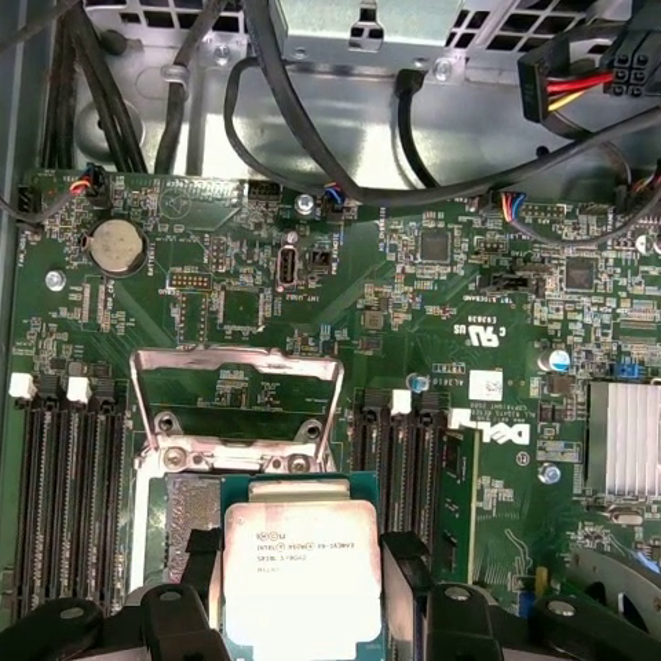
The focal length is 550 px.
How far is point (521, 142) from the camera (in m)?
0.229
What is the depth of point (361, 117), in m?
0.228
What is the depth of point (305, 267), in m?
0.211
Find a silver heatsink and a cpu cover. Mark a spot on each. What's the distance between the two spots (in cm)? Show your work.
Silver heatsink: pixel (649, 441), depth: about 19.6 cm
Cpu cover: pixel (236, 400), depth: about 20.9 cm
Offset across the image: about 15.1 cm
Depth offset = 20.9 - 19.6 = 1.3 cm
Total distance = sqrt(offset across the image^2 + depth offset^2) = sqrt(15.1^2 + 1.3^2) = 15.2 cm
